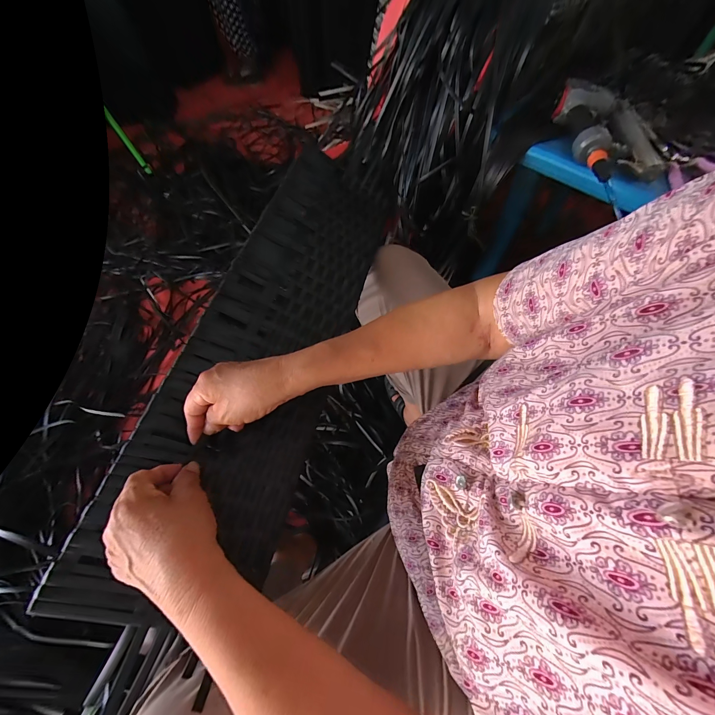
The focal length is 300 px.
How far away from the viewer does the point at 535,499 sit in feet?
0.578

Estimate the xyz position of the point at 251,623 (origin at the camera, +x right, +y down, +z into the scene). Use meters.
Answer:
(-0.075, 0.189, 0.216)

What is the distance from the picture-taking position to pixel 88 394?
0.856 metres

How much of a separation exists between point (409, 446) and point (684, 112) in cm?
100.9

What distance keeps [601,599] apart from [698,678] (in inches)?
1.34

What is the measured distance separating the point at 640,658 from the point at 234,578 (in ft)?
0.796

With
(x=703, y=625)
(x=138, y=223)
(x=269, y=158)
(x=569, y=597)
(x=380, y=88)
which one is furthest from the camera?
(x=269, y=158)

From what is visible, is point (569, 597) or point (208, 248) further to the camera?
point (208, 248)

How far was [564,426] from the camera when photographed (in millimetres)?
171

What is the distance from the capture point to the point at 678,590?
11.6 centimetres

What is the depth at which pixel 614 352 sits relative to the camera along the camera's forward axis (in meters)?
0.167

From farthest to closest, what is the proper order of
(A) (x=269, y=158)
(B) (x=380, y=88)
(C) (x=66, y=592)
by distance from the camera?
(A) (x=269, y=158) → (B) (x=380, y=88) → (C) (x=66, y=592)

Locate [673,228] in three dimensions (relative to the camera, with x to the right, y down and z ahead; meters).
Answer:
(0.184, -0.075, 0.177)

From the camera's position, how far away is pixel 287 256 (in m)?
0.455

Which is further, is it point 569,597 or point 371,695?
point 371,695

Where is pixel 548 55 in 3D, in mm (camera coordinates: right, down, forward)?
(356, -562, 564)

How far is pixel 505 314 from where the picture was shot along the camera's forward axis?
28.5 centimetres

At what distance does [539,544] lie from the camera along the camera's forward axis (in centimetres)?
17.4

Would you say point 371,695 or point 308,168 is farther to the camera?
point 308,168

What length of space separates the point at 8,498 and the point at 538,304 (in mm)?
1158

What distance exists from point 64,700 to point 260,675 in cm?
68.8

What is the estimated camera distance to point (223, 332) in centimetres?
38.2

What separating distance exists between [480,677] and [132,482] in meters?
0.295
